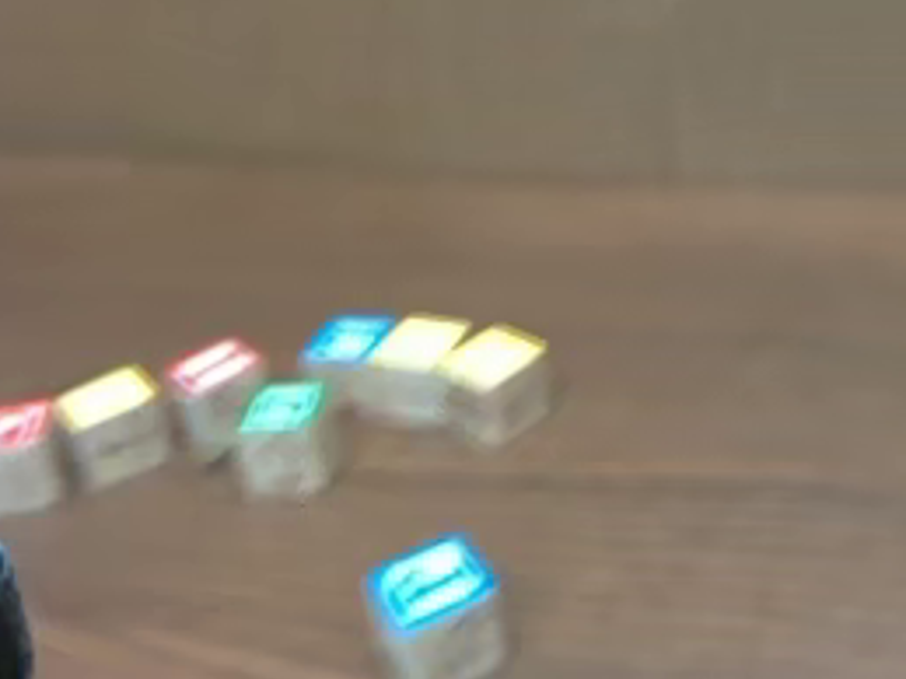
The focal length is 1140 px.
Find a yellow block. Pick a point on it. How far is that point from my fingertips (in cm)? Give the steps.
Where the fingertips would meet: at (564, 608), depth ~ 9.5 cm
Yellow block: at (124, 390), depth ~ 44.8 cm
Ahead = object depth - fingertip depth = 44.8 - 9.5 = 35.3 cm
Right of the fingertips ~ -17.5 cm
Down from the fingertips ~ 4.4 cm
Distance = sqrt(ahead**2 + right**2 + down**2) = sqrt(35.3**2 + (-17.5)**2 + 4.4**2) = 39.6 cm
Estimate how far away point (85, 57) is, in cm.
77.6
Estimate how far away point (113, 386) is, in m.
0.452
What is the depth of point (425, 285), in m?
0.569
